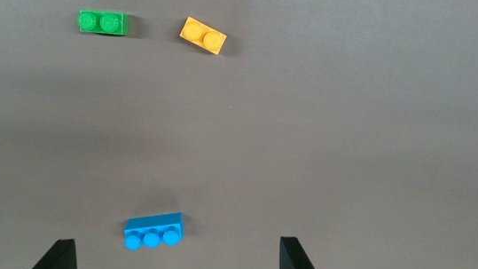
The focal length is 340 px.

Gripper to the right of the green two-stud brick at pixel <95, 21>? Yes
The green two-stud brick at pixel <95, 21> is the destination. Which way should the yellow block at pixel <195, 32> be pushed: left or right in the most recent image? Left
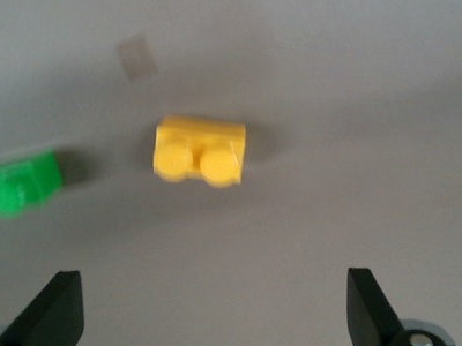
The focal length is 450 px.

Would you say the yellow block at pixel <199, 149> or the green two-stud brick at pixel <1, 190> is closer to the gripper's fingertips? The yellow block
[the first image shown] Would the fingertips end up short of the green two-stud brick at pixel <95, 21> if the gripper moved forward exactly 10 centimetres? Yes
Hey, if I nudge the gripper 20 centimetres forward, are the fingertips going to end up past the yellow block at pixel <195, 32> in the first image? No
